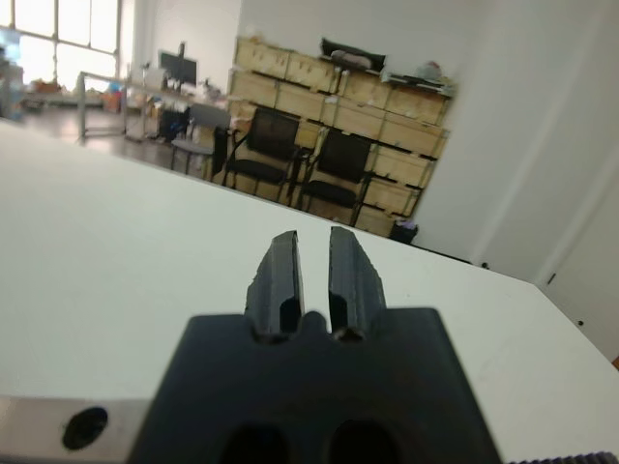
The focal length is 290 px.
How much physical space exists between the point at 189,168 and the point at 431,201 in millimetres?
2236

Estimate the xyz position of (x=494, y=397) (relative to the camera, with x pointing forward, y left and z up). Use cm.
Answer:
(29.0, -17.8, -15.2)

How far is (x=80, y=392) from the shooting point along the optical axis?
188 mm

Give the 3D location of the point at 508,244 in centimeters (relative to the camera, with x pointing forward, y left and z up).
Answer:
(252.3, -166.0, 3.6)

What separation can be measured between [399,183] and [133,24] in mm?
3990

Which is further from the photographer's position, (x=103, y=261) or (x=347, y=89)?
(x=347, y=89)

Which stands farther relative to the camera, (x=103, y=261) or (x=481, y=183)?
(x=481, y=183)

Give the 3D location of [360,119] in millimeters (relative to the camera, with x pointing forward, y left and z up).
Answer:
(2536, -359, 1139)

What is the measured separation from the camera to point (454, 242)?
2629 mm

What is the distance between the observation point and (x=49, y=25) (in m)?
3.290

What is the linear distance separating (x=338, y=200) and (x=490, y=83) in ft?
4.994

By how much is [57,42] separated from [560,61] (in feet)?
17.598

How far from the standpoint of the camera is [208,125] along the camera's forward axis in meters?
2.428

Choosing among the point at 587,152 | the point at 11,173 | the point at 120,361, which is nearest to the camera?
the point at 120,361

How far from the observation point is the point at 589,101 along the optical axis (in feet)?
6.736

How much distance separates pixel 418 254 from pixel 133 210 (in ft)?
1.726

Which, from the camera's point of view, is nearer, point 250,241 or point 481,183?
point 250,241

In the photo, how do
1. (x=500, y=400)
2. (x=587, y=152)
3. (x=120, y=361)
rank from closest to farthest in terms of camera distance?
(x=120, y=361)
(x=500, y=400)
(x=587, y=152)

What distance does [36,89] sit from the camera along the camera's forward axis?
3015mm

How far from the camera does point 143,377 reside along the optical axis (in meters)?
0.210

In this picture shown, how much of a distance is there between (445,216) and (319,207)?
1.134 meters

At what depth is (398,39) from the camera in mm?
2558

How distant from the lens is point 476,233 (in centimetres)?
256.0
